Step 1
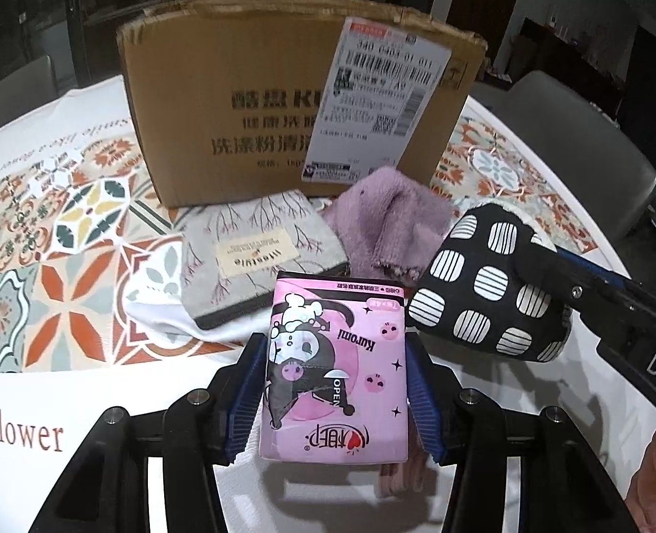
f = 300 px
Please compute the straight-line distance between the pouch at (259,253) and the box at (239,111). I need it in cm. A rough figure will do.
9 centimetres
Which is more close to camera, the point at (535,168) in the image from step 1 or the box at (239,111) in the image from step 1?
The box at (239,111) in the image from step 1
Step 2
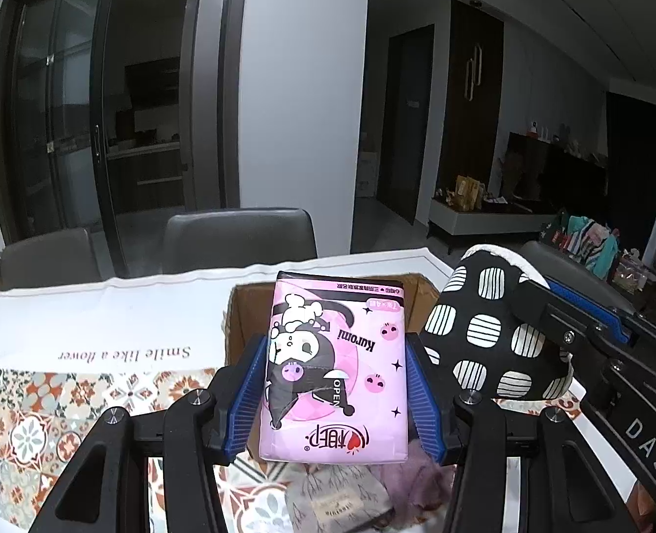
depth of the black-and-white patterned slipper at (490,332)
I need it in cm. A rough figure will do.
13 centimetres
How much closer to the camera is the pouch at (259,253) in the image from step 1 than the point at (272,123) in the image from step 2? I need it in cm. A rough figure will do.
108 centimetres
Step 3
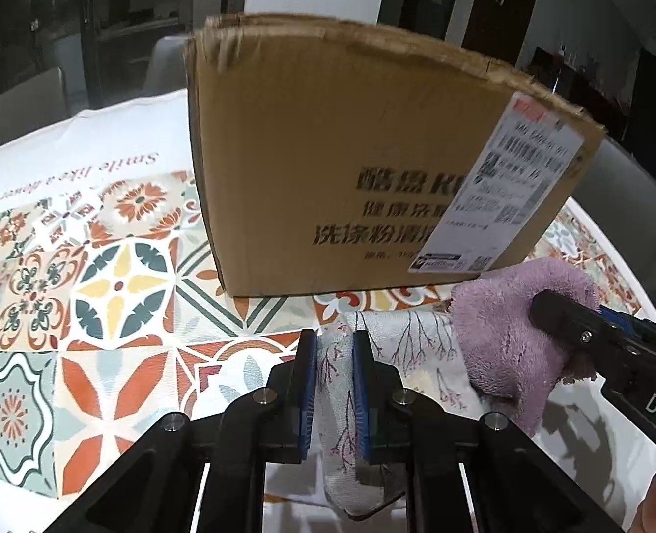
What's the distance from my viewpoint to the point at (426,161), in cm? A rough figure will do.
12 centimetres
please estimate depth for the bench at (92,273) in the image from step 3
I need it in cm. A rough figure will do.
18 centimetres
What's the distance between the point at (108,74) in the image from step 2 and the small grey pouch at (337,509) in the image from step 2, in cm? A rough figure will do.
393 centimetres
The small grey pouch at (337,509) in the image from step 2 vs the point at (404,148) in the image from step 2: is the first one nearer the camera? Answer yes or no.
Yes
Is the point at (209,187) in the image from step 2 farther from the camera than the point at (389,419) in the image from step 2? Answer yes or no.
Yes
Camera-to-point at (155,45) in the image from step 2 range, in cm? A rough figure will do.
219 centimetres
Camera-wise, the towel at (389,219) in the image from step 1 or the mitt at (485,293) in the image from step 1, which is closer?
The mitt
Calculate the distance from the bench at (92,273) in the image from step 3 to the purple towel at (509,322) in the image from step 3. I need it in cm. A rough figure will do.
27 centimetres
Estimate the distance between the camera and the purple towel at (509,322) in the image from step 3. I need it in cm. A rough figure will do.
12 centimetres
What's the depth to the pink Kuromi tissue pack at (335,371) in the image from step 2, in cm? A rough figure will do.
10 centimetres
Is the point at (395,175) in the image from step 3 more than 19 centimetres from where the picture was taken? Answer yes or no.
No
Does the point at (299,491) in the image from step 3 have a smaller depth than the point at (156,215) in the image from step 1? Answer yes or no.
Yes
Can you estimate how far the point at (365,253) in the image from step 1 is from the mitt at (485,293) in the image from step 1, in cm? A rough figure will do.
7 centimetres
